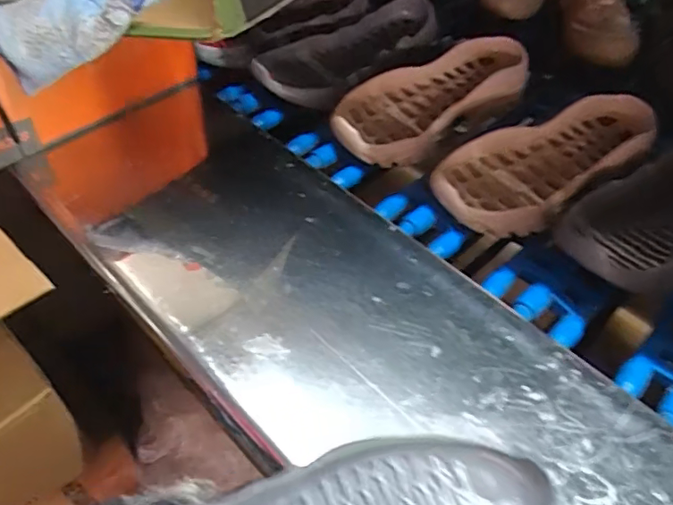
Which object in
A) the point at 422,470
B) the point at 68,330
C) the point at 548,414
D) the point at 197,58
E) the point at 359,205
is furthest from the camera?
the point at 68,330

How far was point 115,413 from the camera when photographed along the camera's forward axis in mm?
935

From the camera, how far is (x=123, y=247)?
62.1 centimetres

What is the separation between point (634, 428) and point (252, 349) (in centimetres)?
29.0

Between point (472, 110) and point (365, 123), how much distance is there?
133 mm

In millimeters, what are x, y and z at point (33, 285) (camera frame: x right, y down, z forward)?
(-275, 30, 489)

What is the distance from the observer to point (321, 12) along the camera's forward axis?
2.625 ft

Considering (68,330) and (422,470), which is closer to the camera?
(422,470)

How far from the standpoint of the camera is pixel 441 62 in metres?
0.672

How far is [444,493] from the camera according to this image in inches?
13.50

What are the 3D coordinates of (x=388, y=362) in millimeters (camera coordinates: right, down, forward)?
(40, 85, 417)

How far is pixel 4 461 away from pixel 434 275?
20.94 inches

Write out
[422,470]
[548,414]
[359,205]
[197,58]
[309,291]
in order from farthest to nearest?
[197,58] → [359,205] → [309,291] → [548,414] → [422,470]

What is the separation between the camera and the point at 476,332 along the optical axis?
44.2cm

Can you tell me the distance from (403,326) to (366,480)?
5.27 inches

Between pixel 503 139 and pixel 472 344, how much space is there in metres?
0.274

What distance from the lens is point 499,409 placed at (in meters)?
0.396

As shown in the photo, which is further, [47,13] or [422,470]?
[47,13]

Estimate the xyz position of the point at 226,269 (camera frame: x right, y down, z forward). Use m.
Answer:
(-0.097, 0.015, 0.474)

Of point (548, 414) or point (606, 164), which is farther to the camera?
point (606, 164)

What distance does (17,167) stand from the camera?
54.4 cm

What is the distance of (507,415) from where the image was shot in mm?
393

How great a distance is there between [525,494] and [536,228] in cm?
30.1
